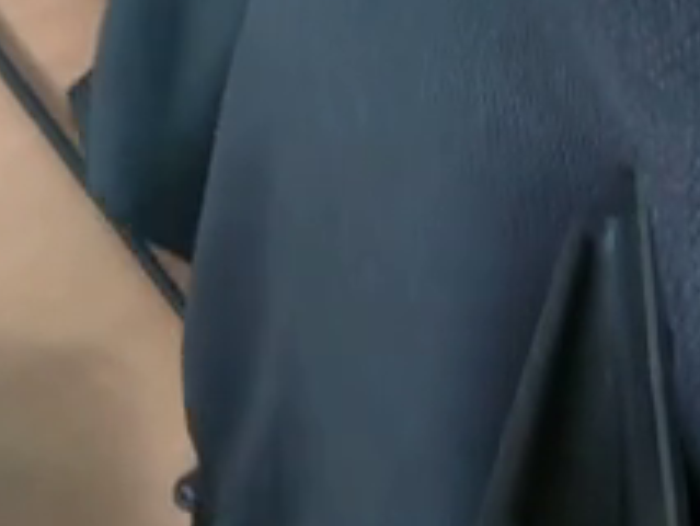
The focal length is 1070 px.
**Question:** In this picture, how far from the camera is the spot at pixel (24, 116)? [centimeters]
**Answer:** Roughly 129.1 centimeters from the viewpoint.

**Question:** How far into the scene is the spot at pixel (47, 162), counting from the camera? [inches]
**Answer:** 50.4 inches.

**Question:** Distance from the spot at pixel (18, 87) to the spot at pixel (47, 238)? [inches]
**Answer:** About 7.1 inches, straight-line.

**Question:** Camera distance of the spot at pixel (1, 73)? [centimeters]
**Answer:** The spot at pixel (1, 73) sits about 129.7 centimeters away.

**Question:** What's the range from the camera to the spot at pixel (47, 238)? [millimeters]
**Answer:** Roughly 1251 millimeters.

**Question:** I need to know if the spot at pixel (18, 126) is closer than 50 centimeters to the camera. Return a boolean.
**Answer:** false

